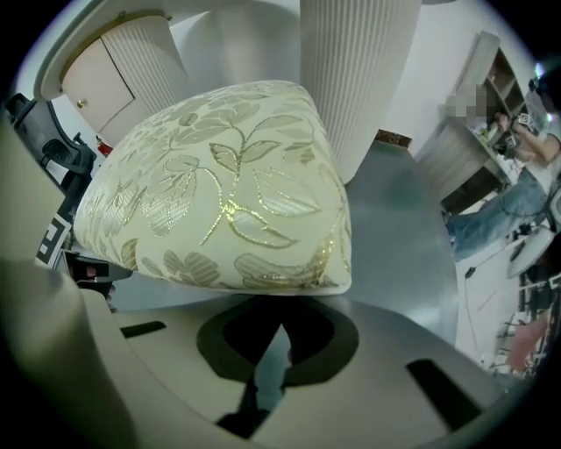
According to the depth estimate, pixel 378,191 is 54.3 cm from the camera.
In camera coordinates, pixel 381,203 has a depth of 51.7 cm.
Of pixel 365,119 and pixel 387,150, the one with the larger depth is pixel 387,150.
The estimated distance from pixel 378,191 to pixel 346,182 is 18.1 cm.
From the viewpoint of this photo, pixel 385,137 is 66.2 cm away.
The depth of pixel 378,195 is 53.5 cm.
